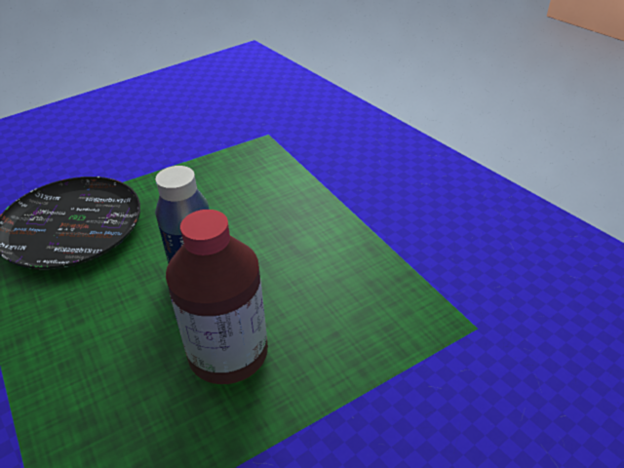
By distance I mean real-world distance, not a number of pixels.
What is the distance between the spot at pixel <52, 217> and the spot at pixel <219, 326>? approximately 29 cm
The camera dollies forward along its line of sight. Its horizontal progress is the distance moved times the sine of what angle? approximately 49 deg
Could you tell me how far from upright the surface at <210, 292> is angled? approximately 36 deg
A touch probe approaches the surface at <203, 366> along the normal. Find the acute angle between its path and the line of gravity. approximately 89 deg
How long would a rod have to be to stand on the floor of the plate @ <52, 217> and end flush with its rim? approximately 1 cm
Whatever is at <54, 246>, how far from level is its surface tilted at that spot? approximately 0 deg
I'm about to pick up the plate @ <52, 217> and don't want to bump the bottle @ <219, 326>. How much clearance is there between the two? approximately 13 cm
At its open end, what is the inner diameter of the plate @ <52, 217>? approximately 14 cm
